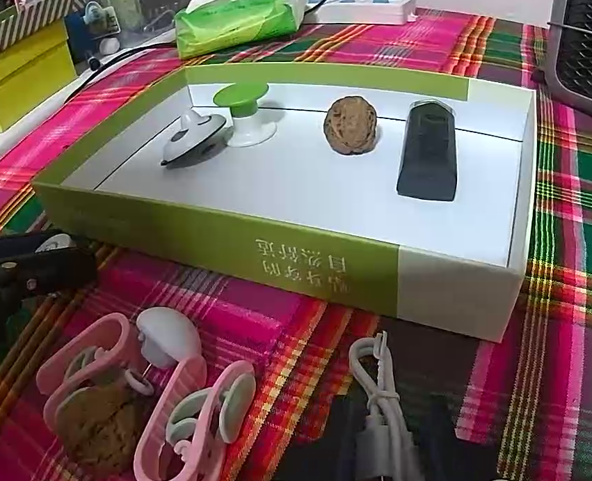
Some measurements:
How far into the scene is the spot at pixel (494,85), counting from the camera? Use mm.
203 mm
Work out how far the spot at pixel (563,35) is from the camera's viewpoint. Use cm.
22.6 cm
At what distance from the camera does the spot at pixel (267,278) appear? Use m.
0.161 m
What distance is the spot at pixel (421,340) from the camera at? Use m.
0.138 m
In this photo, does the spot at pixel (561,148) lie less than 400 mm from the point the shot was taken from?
yes
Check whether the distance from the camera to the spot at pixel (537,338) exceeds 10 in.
no
